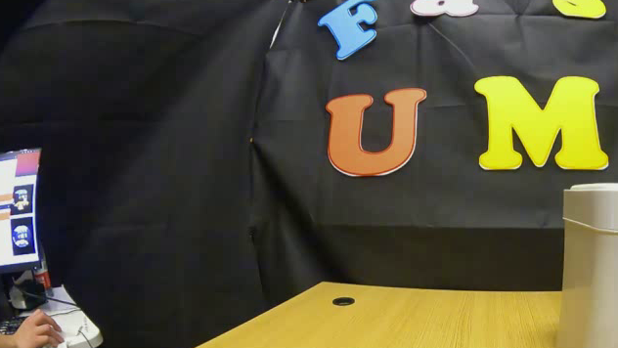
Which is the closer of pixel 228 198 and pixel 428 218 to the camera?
pixel 428 218

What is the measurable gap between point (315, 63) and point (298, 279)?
2.522 feet

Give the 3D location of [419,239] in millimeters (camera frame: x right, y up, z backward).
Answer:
(264, -180, -704)

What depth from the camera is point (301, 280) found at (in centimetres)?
87.0

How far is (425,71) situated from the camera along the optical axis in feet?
2.686

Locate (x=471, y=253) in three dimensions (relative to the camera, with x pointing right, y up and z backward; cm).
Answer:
(37.1, -20.5, -62.4)

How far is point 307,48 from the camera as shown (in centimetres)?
102.3

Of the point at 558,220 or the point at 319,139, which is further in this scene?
the point at 319,139

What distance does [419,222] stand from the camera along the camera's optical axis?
711mm

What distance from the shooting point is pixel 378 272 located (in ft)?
2.476

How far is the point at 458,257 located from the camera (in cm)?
64.2

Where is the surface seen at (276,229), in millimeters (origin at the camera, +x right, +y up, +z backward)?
(-103, -183, -939)

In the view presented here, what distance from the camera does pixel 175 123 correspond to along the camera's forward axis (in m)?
0.822

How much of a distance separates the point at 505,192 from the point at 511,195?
0.78 inches

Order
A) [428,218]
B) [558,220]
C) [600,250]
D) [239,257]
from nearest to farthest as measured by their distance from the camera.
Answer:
[600,250] → [558,220] → [428,218] → [239,257]

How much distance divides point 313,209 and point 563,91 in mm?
774

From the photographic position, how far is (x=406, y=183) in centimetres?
76.5

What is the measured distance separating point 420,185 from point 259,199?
48.4 centimetres

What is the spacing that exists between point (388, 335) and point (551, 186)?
0.538 meters

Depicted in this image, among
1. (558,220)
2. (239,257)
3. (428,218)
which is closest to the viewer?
(558,220)

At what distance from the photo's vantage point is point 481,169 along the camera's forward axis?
0.670m

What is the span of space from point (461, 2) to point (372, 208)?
0.813 metres
